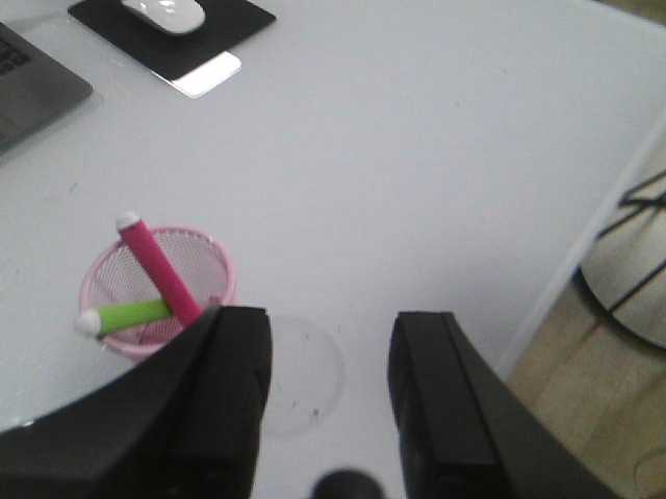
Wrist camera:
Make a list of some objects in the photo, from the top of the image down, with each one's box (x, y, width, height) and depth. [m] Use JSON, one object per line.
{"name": "black mouse pad", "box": [69, 0, 207, 80], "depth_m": 0.601}
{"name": "laptop", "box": [0, 23, 93, 131], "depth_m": 0.522}
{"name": "pink marker", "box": [117, 212, 84, 114], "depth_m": 0.300}
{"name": "pink mesh cup", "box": [79, 226, 157, 136], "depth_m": 0.332}
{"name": "green marker", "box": [75, 298, 98, 40], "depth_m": 0.272}

